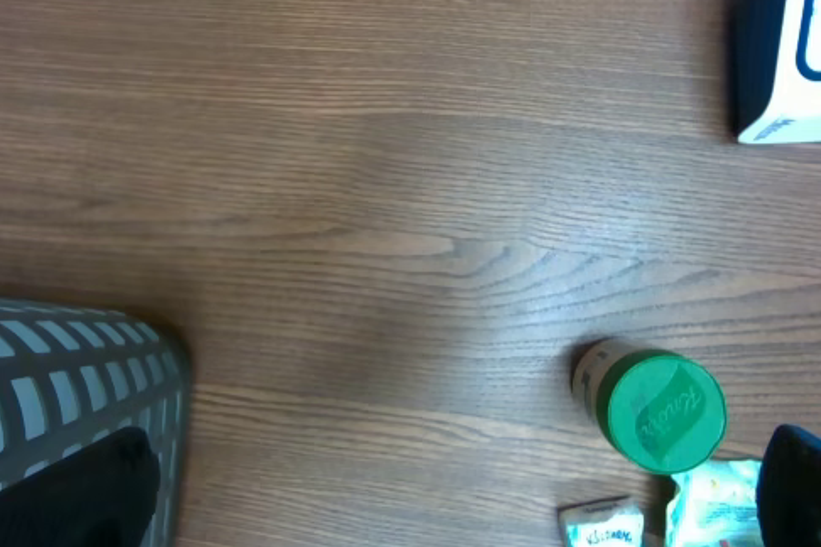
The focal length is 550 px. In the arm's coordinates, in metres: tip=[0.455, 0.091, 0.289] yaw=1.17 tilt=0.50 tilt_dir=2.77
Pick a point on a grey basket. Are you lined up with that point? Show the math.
Grey basket: pixel (19, 377)
Where the gripper would land: (428, 332)
Offset right in the picture ≈ -0.150 m
Offset up in the picture ≈ -0.004 m
Picture right, in the arm's axes = (cos(yaw), sin(yaw)) = (cos(1.17), sin(1.17)) = (0.390, 0.921)
Picture up, in the arm's axes = (-sin(yaw), cos(yaw)) = (-0.921, 0.390)
Move = offset right · picture right + offset up · picture up = -0.150 · (0.390, 0.921) + (-0.004) · (-0.921, 0.390) = (-0.055, -0.140) m
Target = tip + move = (0.455, 0.091) + (-0.055, -0.140) = (0.400, -0.049) m
Length of the move = √((-0.055)² + (-0.140)²) = 0.150 m
Lined up (within 0.02 m)? 0.150 ≥ 0.02, so no
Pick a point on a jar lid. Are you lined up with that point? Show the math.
Jar lid: pixel (668, 400)
Where the gripper would land: (428, 332)
Offset right in the picture ≈ 0.130 m
Offset up in the picture ≈ -0.031 m
Picture right, in the arm's axes = (cos(yaw), sin(yaw)) = (cos(1.17), sin(1.17)) = (0.390, 0.921)
Picture up, in the arm's axes = (-sin(yaw), cos(yaw)) = (-0.921, 0.390)
Move = offset right · picture right + offset up · picture up = 0.130 · (0.390, 0.921) + (-0.031) · (-0.921, 0.390) = (0.079, 0.108) m
Target = tip + move = (0.455, 0.091) + (0.079, 0.108) = (0.534, 0.199) m
Length of the move = √(0.079² + 0.108²) = 0.134 m
Lined up (within 0.02 m)? 0.134 ≥ 0.02, so no
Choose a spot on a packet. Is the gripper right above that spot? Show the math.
Packet: pixel (600, 524)
Where the gripper would land: (428, 332)
Offset right in the picture ≈ 0.112 m
Offset up in the picture ≈ -0.122 m
Picture right, in the arm's axes = (cos(yaw), sin(yaw)) = (cos(1.17), sin(1.17)) = (0.390, 0.921)
Picture up, in the arm's axes = (-sin(yaw), cos(yaw)) = (-0.921, 0.390)
Move = offset right · picture right + offset up · picture up = 0.112 · (0.390, 0.921) + (-0.122) · (-0.921, 0.390) = (0.156, 0.056) m
Target = tip + move = (0.455, 0.091) + (0.156, 0.056) = (0.611, 0.147) m
Length of the move = √(0.156² + 0.056²) = 0.166 m
Lined up (within 0.02 m)? 0.166 ≥ 0.02, so no
